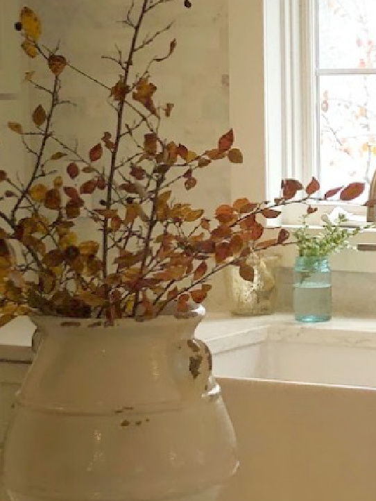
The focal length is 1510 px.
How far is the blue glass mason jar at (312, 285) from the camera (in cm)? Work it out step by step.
Opposite edges: (312, 257), (312, 323)
Actual size ~ 15.4 cm
Size in pixels = 323 - 257 = 66 px
Distance = focal length * actual size / size in pixels = 1510 * 15.4 / 66 = 352.3 cm
